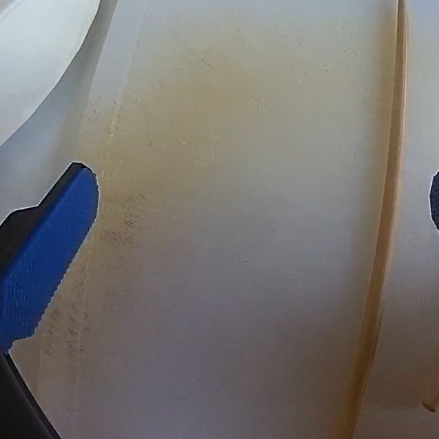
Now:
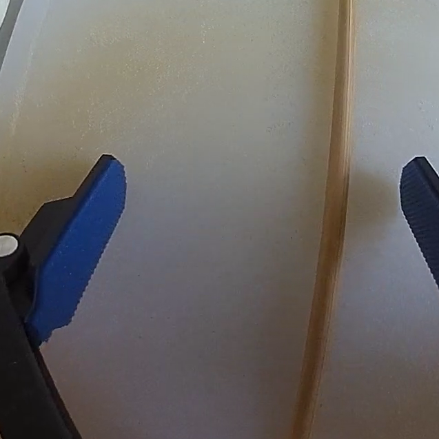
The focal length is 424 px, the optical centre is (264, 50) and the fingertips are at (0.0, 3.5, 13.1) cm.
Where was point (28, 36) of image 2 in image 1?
[126, 38]
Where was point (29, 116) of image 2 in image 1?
[127, 115]
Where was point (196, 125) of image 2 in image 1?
[272, 145]
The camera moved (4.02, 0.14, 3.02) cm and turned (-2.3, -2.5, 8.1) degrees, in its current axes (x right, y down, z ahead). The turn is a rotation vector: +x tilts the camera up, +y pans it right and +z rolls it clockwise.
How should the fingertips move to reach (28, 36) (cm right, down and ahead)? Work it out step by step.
In image 1: (126, 38)
Lens distortion: too large to triangulate
Estimated depth ≈ 14.9 cm
Right of the camera ≈ -9.3 cm
Down from the camera ≈ -0.6 cm
Offset = (right, down, depth) - fingertips = (-9.3, -0.6, 14.9) - (0.0, 3.5, 13.1) = (-9.3, -4.1, 1.8) cm
Is that point where the fingertips would close? no
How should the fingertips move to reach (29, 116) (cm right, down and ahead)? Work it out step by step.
In image 1: (127, 115)
Lens distortion: too large to triangulate
Estimated depth ≈ 13.1 cm
Right of the camera ≈ -8.3 cm
Down from the camera ≈ 2.3 cm
Offset = (right, down, depth) - fingertips = (-8.3, 2.3, 13.1) - (0.0, 3.5, 13.1) = (-8.3, -1.2, 0.0) cm
Is that point where the fingertips would close? no
